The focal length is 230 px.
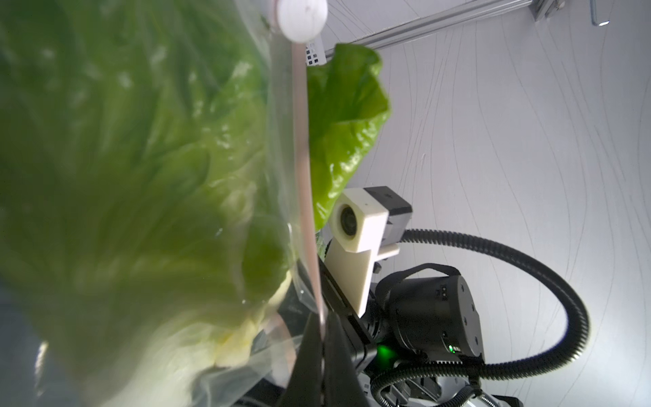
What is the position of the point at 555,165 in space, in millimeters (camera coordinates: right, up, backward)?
(536, 68, -522)

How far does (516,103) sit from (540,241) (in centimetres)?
31.4

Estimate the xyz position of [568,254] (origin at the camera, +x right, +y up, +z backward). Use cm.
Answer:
(55.8, -12.3, -51.6)

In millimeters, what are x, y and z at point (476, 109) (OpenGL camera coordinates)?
(403, 214, -592)

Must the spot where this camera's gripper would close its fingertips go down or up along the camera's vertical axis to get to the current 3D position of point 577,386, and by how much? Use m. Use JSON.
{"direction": "down", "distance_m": 0.361}

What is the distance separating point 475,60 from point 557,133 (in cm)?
25.1

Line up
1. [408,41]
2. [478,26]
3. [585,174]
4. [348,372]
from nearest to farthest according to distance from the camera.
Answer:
1. [348,372]
2. [585,174]
3. [478,26]
4. [408,41]

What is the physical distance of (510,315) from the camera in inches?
22.38

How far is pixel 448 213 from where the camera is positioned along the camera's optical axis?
631mm

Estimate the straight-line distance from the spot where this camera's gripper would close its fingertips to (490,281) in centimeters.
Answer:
67.4

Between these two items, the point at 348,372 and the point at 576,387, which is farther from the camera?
the point at 576,387

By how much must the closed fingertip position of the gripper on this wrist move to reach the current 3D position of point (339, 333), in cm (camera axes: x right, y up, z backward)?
(0.6, 0.6, 1.6)

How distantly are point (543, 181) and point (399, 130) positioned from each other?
14.16 inches

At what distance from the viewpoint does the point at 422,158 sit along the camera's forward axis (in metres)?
0.660

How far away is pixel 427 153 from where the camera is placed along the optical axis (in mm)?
653

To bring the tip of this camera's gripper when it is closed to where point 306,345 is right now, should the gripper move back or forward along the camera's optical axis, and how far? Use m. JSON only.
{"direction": "back", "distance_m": 0.021}

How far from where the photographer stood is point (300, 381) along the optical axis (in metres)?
0.062

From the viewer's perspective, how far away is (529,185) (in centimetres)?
54.6

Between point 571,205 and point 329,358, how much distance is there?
712mm

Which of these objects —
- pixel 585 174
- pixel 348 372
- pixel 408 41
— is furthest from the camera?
pixel 408 41

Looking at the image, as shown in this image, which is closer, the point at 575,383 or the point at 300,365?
the point at 300,365

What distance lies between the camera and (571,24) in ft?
1.649

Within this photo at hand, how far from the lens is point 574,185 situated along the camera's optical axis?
1.664ft

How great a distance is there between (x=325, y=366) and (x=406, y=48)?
793 millimetres

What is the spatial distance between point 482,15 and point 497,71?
137 mm

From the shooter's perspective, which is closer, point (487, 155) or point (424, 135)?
point (487, 155)

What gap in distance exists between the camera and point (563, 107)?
513 millimetres
